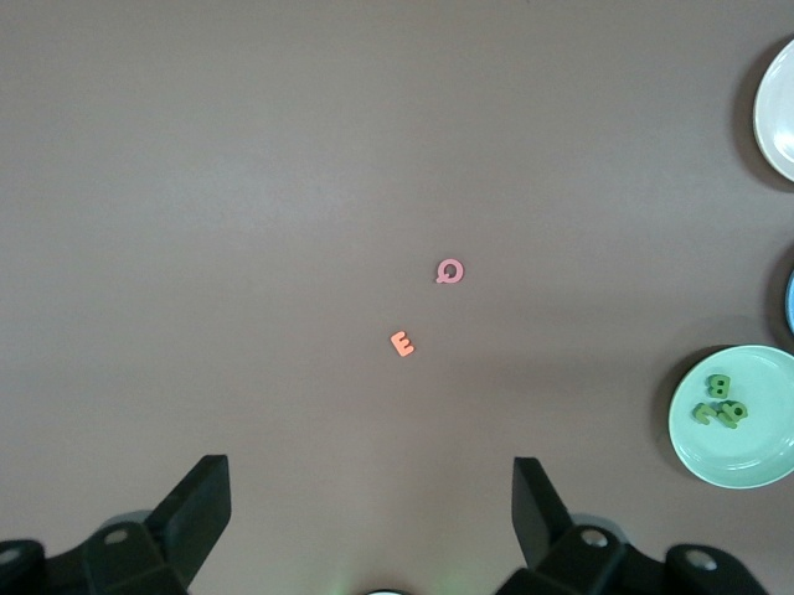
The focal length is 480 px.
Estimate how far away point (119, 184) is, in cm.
64.7
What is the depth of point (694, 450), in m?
0.661
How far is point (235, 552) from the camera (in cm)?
71.7
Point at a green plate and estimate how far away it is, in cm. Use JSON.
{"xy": [751, 455], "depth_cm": 66.3}
